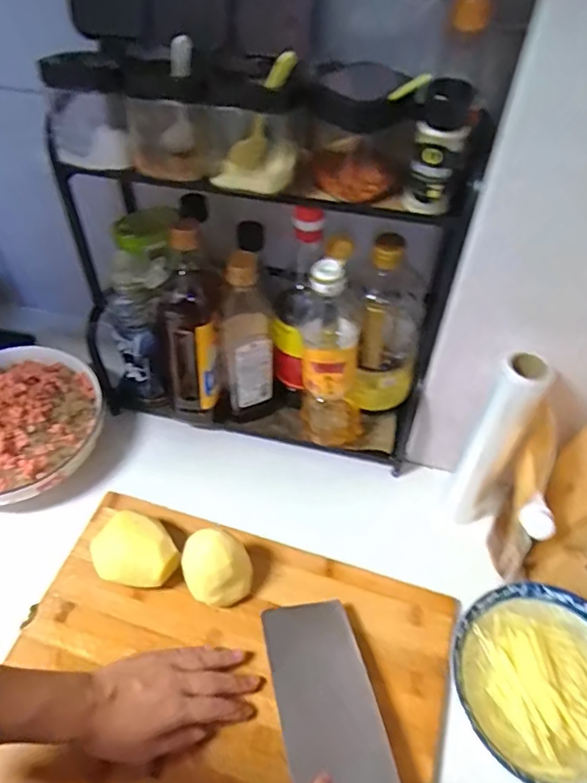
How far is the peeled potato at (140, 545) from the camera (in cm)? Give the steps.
Endpoints: (89, 551), (179, 551)
Actual size ≈ 9.4 cm
Apparent size = 179 - 89 = 90 px
Focal length ≈ 560 px
Distance from the camera = focal length · actual size / apparent size = 560 · 9.4 / 90 = 58.5 cm
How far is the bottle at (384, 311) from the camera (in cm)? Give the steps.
Endpoints: (388, 232), (388, 410)
Actual size ≈ 20.2 cm
Apparent size = 410 - 232 = 178 px
Distance from the camera = focal length · actual size / apparent size = 560 · 20.2 / 178 = 63.6 cm
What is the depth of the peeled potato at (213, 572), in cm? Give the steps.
Endpoints: (218, 527), (218, 607)
Actual size ≈ 8.1 cm
Apparent size = 607 - 527 = 80 px
Distance from the camera = focal length · actual size / apparent size = 560 · 8.1 / 80 = 56.7 cm
